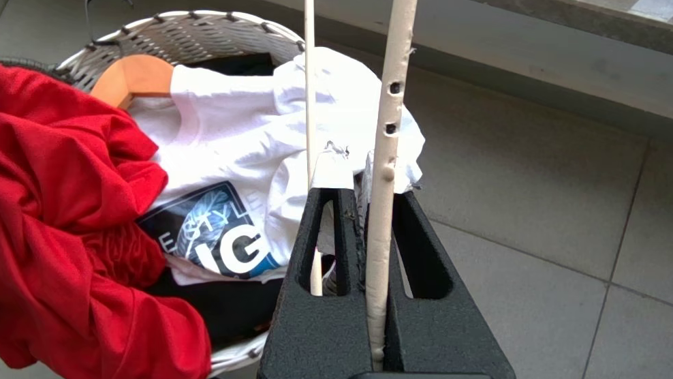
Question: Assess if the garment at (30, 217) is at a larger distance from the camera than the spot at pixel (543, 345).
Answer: no

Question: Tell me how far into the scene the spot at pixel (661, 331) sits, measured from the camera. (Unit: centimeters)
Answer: 65.1

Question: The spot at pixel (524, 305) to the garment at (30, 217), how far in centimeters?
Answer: 63.5

